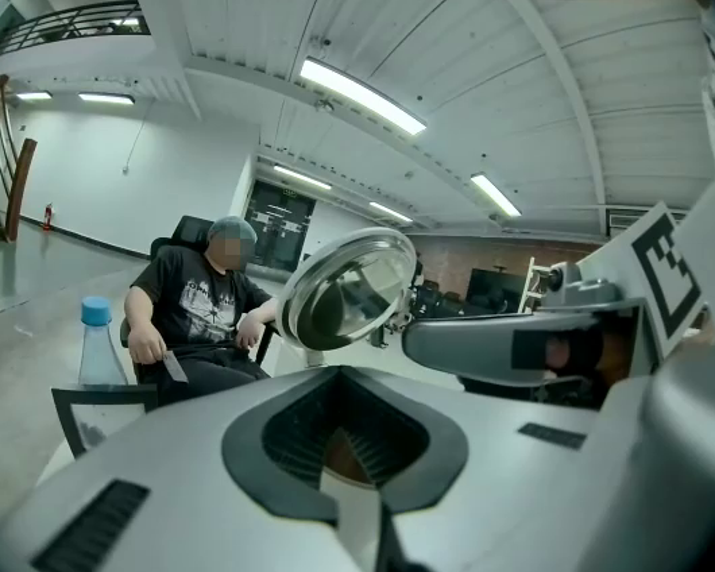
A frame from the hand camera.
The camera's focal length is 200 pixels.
The camera sees the lid at x=347, y=285 at a depth of 0.5 ft.
The spot at pixel x=309, y=188 has a depth from the camera of 13.7 ft.
The nearer to the camera, of the spot at pixel x=417, y=216 and the spot at pixel x=435, y=285, is the spot at pixel x=435, y=285.
The depth at the spot at pixel x=323, y=215 is 15.0 ft.
The spot at pixel x=490, y=172 lies at roughly 7.8 ft from the camera.
The nearer to the camera, of the spot at pixel x=443, y=278 and the spot at pixel x=371, y=91, is the spot at pixel x=371, y=91.
Going straight from the spot at pixel x=417, y=216 to the spot at pixel x=490, y=172 covers 8.3 ft.
